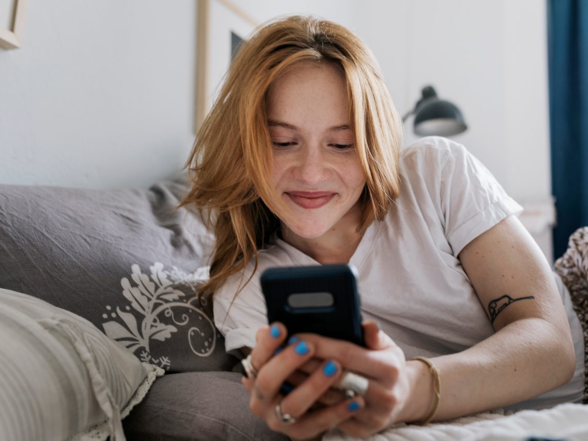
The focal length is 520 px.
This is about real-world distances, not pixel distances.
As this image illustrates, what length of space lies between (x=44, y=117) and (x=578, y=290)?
1212 millimetres

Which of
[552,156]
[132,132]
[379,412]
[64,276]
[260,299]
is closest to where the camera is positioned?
[379,412]

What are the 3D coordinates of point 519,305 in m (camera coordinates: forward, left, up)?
(0.83, -0.36, -0.14)

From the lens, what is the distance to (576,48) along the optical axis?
2.37 m

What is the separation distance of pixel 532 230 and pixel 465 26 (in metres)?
1.19

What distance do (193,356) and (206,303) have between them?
0.13m

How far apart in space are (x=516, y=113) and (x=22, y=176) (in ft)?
7.72

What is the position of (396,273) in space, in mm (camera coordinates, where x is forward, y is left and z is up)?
(977, -191, -100)

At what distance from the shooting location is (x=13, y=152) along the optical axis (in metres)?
1.11

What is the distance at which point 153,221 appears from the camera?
1159 millimetres

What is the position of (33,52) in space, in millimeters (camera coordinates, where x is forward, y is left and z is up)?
(1144, 561, 361)

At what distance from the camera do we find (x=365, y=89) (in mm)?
927

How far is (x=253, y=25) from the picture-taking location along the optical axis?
202cm

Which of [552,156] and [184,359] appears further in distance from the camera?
[552,156]

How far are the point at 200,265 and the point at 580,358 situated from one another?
0.80m

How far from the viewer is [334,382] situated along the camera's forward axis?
563 mm

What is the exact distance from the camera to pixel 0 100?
108cm

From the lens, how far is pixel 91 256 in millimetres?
902

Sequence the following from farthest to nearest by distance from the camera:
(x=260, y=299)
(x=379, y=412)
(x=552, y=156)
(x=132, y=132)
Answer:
1. (x=552, y=156)
2. (x=132, y=132)
3. (x=260, y=299)
4. (x=379, y=412)

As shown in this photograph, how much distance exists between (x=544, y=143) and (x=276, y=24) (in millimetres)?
2075

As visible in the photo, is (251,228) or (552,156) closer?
(251,228)

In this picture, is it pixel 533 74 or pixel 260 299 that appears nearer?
pixel 260 299

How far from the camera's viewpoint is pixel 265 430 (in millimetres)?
701
